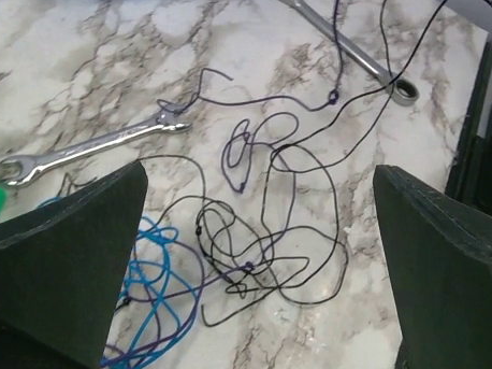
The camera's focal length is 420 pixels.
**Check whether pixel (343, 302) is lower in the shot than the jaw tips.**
yes

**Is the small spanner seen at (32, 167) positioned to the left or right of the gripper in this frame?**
left

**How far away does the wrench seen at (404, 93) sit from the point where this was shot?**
50.4 centimetres

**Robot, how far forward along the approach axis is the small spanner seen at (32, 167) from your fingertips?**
8.5 centimetres

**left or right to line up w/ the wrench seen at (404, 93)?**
right

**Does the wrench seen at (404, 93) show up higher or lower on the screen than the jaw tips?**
higher

